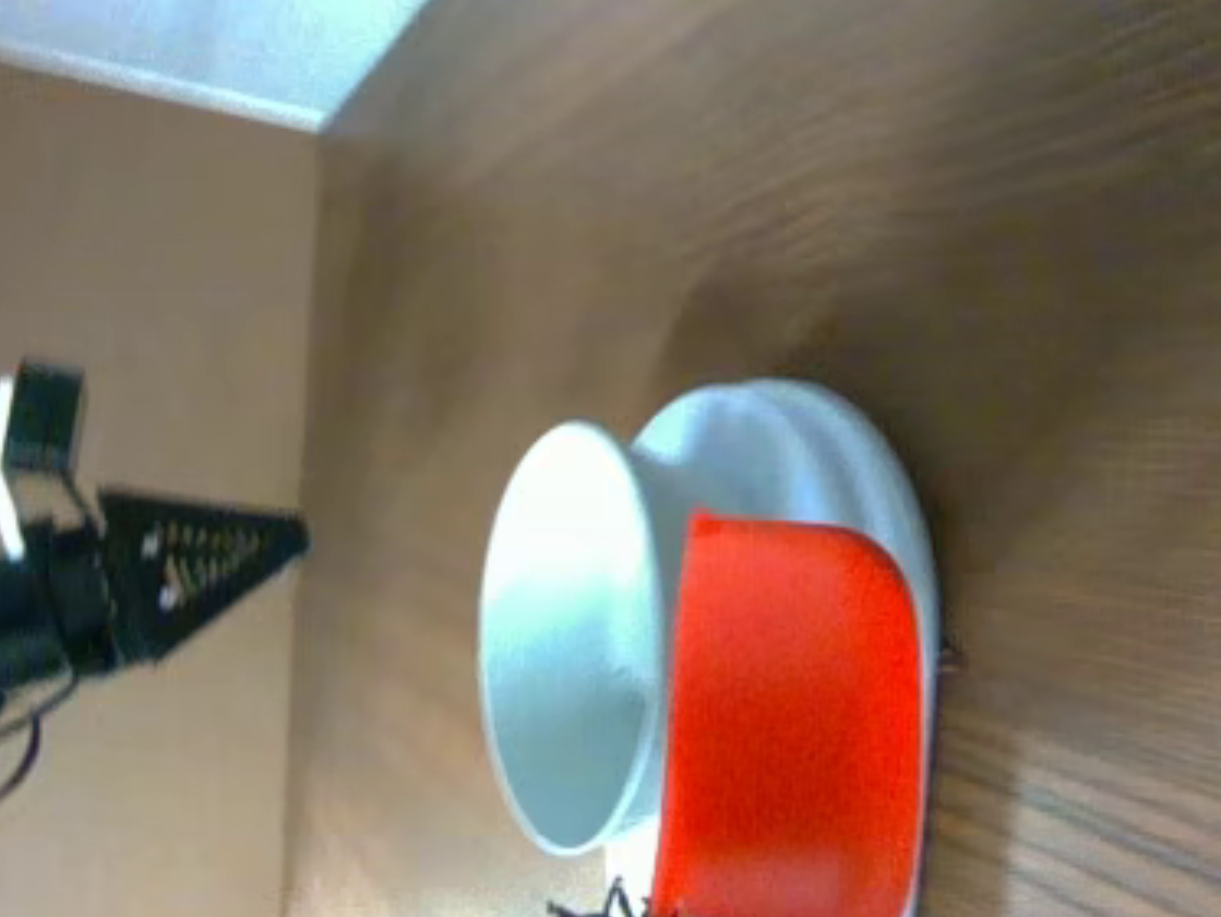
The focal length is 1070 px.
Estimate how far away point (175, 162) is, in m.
0.97
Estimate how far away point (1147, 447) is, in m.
0.24
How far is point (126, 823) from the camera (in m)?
1.00
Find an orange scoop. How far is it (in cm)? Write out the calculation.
Position in the image: (793, 705)
Edges: (668, 737), (919, 758)
Size in pixels = √((919 - 668)² + (758 - 737)²) = 252 px
Real size ≈ 2.6 cm
Depth = focal length · real size / size in pixels = 1070 · 2.6 / 252 = 11.0 cm
